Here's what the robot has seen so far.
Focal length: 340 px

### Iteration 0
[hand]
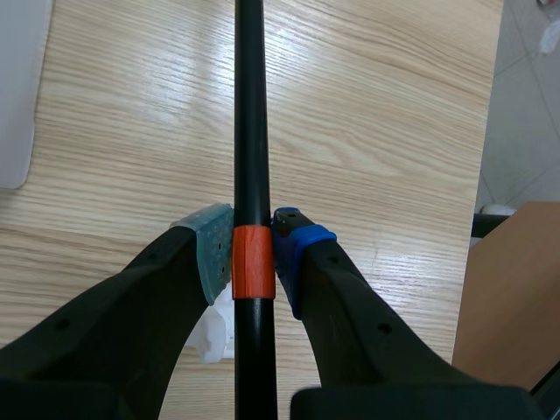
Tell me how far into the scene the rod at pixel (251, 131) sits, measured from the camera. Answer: 11.9 centimetres.
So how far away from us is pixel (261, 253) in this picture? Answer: 10.9 centimetres.
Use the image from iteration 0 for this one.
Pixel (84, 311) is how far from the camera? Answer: 6.2 centimetres.

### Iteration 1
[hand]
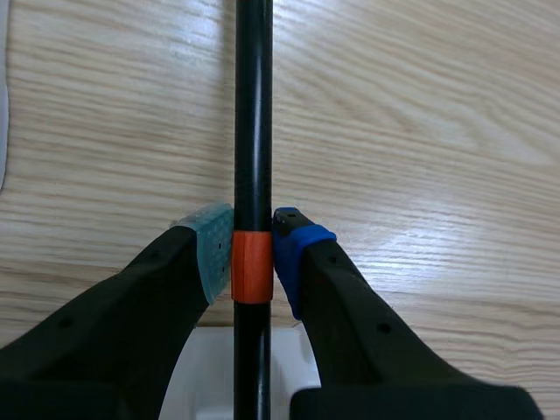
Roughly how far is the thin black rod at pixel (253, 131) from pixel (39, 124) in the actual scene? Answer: 7.7 centimetres.
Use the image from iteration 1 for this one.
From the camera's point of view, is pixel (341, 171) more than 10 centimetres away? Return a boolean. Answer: True
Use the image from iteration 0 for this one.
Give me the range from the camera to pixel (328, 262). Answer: 8.6 centimetres.

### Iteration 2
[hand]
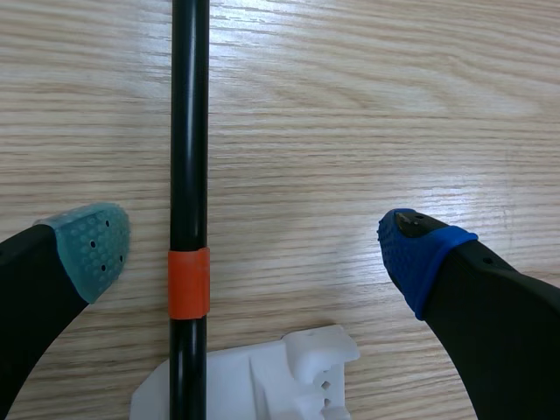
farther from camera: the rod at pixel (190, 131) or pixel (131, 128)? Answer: Pixel (131, 128).
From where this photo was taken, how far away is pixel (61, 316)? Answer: 9.0 centimetres.
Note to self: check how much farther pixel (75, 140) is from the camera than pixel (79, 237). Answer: 2.9 centimetres.

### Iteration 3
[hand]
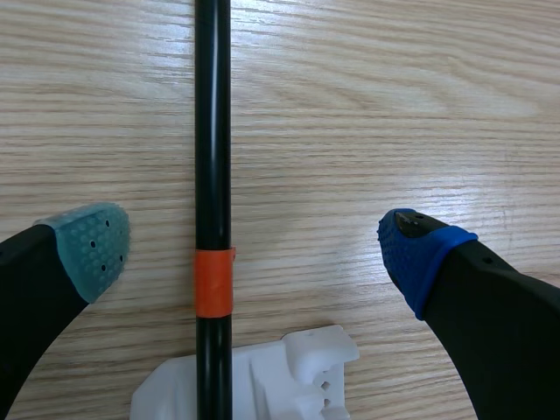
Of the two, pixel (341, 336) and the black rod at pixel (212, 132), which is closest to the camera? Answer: The black rod at pixel (212, 132).
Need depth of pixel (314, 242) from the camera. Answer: 15.0 centimetres.
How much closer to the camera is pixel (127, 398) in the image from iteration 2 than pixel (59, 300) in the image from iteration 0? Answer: 6.8 centimetres.
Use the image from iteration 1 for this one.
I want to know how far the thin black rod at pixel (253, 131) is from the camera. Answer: 10.7 centimetres.
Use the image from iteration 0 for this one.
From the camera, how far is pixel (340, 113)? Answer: 26.5 centimetres.
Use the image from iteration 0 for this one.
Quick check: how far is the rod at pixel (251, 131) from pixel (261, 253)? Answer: 4.2 centimetres.
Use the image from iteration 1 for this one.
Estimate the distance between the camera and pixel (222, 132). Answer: 13.7 centimetres.
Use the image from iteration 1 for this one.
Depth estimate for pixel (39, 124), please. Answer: 11.8 centimetres.
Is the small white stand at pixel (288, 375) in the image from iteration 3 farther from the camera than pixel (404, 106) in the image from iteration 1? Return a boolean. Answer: False
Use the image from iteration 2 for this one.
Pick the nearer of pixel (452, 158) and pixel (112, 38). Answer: Pixel (112, 38).
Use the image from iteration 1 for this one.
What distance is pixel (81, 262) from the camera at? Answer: 12.9 centimetres.
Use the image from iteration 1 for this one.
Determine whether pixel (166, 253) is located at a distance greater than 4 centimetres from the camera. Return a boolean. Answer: True
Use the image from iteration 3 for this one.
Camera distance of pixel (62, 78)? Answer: 11.7 centimetres.
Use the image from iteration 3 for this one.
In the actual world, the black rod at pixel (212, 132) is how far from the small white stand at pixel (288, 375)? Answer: 9.5 centimetres.
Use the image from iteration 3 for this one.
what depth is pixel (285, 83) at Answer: 13.9 centimetres.
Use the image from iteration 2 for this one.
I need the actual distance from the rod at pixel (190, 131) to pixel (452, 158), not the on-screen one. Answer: 12.6 centimetres.
